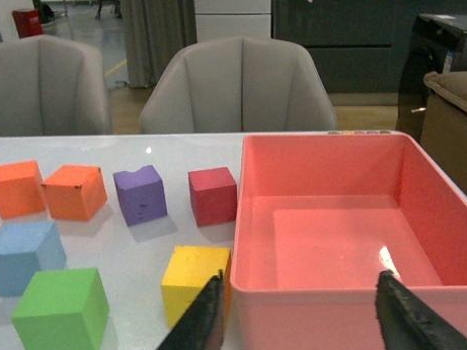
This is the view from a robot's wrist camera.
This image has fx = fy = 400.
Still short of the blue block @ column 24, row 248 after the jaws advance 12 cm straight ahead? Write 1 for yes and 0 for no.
1
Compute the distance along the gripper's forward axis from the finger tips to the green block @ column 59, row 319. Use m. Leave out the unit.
0.178
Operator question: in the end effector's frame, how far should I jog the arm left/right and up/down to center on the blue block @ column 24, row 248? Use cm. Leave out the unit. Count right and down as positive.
[-25.5, 20.3]
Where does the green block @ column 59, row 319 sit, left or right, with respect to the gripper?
left
